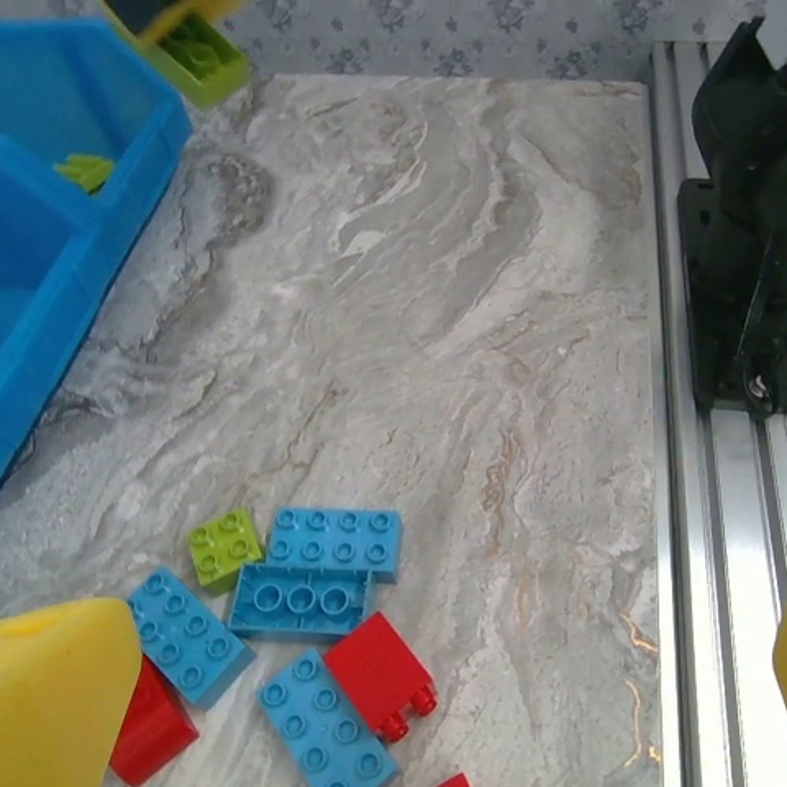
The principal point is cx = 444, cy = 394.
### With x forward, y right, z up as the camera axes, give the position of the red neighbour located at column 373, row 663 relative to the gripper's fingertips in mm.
(180, -32, -79)

